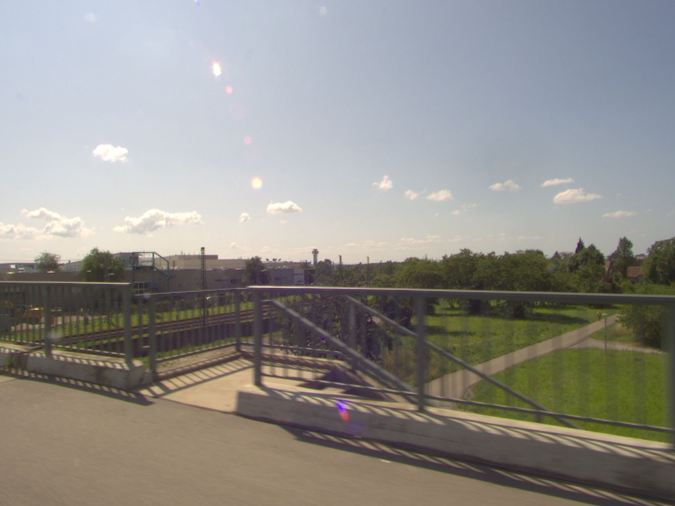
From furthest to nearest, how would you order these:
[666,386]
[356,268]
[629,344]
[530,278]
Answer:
[530,278], [629,344], [666,386], [356,268]

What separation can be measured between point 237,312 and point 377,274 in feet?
207

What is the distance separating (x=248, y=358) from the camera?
154ft

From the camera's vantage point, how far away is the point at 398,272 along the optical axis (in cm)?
7502

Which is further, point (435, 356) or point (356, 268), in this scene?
point (435, 356)

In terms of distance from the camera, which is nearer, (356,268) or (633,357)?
(356,268)

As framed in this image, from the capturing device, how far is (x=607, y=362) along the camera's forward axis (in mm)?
46621

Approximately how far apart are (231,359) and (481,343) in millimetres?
28061

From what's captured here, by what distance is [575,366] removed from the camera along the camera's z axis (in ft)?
146

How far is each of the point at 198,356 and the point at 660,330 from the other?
5218cm

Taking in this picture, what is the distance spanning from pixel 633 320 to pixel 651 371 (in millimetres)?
19648

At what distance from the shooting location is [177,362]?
1766 inches

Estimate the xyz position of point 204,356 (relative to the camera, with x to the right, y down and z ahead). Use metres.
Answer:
(-14.15, 10.46, 48.64)

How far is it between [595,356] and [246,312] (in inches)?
2033

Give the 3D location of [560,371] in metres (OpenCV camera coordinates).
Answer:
(18.82, 9.75, 42.19)

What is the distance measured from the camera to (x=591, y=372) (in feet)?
137

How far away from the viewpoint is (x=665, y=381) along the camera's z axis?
38919mm

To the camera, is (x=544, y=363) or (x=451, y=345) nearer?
(x=544, y=363)

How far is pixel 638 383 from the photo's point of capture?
126 ft

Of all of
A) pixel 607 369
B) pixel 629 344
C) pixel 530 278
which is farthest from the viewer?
pixel 530 278

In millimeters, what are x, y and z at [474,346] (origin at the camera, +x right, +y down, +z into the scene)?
(14475, 9678, 51986)

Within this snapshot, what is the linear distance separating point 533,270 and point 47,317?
82942 millimetres

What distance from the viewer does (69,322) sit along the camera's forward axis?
561cm
